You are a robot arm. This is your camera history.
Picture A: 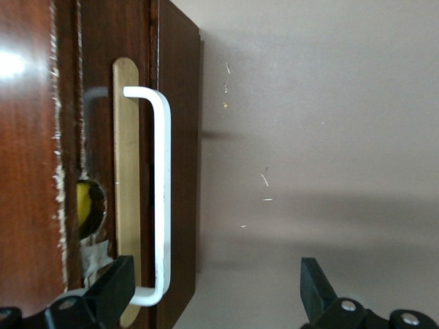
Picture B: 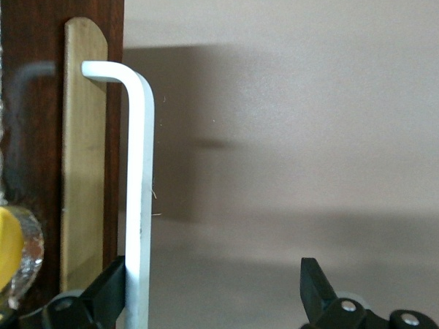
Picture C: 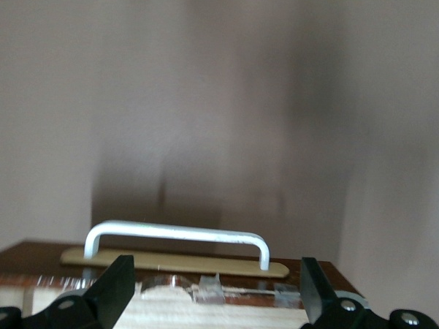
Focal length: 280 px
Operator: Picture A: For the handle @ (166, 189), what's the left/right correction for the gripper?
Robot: 0.04 m to the left.
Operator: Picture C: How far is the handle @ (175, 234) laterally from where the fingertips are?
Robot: 0.05 m to the left.
